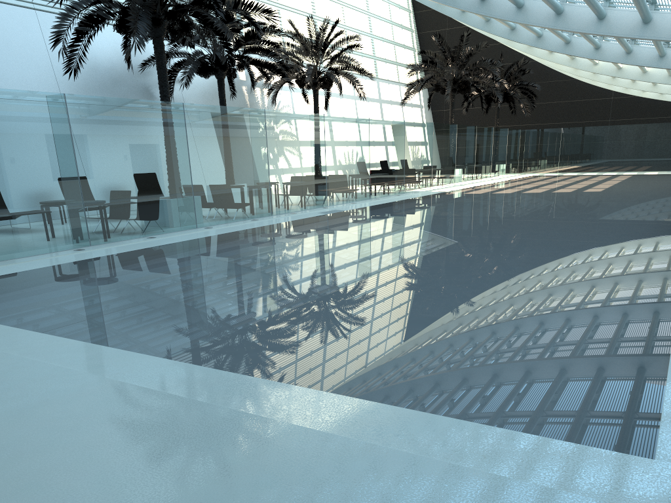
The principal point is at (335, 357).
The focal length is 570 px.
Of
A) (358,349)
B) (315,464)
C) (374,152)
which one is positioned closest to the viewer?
(315,464)

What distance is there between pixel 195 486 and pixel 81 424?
111 centimetres

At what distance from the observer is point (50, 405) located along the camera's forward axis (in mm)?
3706

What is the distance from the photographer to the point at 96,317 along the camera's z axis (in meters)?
5.98

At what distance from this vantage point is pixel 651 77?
22.7 meters

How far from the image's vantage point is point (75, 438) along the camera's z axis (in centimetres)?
325

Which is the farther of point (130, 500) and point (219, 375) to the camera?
point (219, 375)

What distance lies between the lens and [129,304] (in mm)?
6494

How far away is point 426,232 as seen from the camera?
11486 mm

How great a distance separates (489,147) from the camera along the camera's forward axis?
30.4m

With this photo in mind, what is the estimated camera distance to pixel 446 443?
3.11m

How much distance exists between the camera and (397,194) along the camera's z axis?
21714mm

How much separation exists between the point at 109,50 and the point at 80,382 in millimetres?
18209

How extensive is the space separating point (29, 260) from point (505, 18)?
1225 cm

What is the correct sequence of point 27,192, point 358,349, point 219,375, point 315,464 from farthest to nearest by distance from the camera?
point 27,192 → point 358,349 → point 219,375 → point 315,464

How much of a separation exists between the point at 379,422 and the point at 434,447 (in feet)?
1.39

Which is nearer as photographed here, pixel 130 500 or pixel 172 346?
pixel 130 500

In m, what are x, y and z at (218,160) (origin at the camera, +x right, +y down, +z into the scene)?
(-2.74, -4.63, 13.37)

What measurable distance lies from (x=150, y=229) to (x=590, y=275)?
871cm

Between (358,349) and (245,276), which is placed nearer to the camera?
(358,349)

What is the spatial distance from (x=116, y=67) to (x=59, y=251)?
11303 millimetres

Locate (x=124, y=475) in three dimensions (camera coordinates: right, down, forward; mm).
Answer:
(-1055, 586, 2851)

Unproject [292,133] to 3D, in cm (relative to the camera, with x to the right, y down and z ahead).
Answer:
(-117, -613, 1563)
